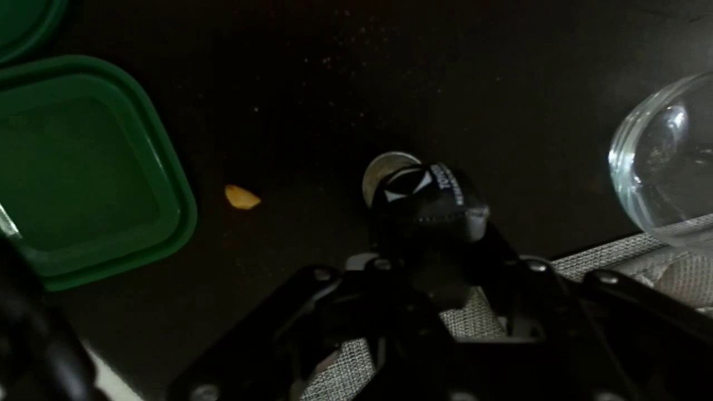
Query: Checking: how far is the orange scrap at <243, 197> from the point at <243, 258>, in metres?
Result: 0.034 m
Query: Checking: how far is the point at <590, 251> from the point at <697, 112>, in metres?
Result: 0.094 m
Query: Checking: how far is the point at <184, 16> from the point at <193, 92>, in metres?
Result: 0.028 m
Query: Checking: how far is the point at <180, 242> from the point at <691, 87>, in metres?
Result: 0.267 m
Query: What's the z-distance of the point at <691, 87> from the camera, in metres?
Result: 0.212 m
Query: Distance from camera: which is greater, the point at <697, 112> or the orange scrap at <243, 197>?
Result: the point at <697, 112>
Query: distance camera the point at <180, 242>
Give it in metres.
Result: 0.187 m
